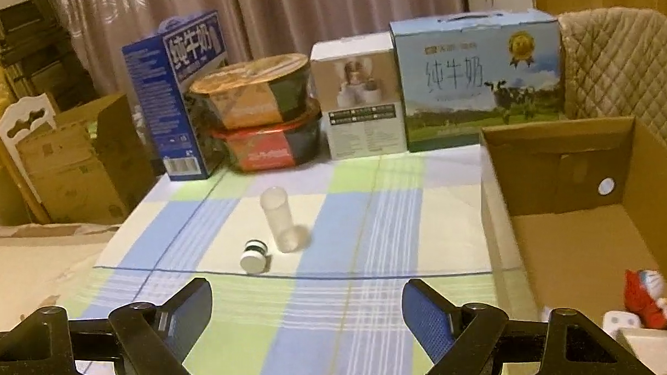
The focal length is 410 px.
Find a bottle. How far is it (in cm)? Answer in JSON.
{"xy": [254, 255], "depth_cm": 50.0}
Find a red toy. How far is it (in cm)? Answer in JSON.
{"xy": [644, 295], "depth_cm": 28.0}
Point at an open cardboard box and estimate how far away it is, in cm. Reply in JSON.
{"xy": [576, 159], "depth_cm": 41.7}
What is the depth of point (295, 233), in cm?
53.8
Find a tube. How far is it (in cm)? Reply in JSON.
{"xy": [281, 218], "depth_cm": 51.2}
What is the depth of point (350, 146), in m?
0.694
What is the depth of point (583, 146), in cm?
40.6
